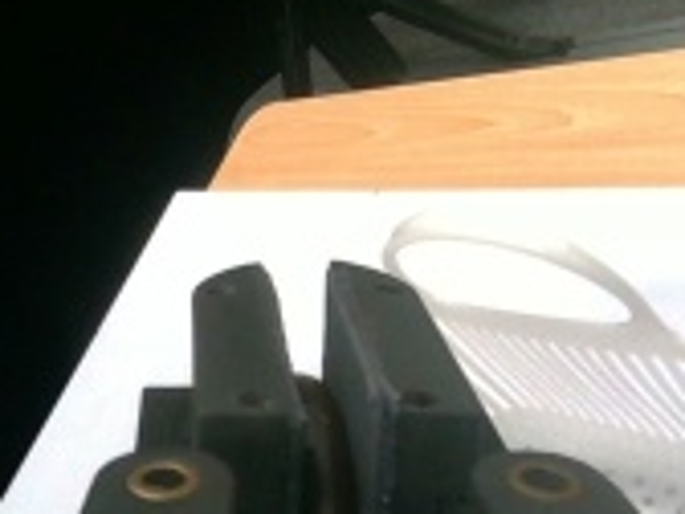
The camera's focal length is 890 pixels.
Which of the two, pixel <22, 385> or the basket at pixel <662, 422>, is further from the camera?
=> pixel <22, 385>
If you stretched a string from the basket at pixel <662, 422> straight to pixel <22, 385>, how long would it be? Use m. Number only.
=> 1.1
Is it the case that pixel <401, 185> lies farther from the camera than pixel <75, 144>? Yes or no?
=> No.
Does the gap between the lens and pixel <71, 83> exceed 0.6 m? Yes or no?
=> Yes.
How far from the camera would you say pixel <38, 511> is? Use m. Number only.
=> 0.5
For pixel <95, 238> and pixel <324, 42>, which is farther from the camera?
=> pixel <324, 42>
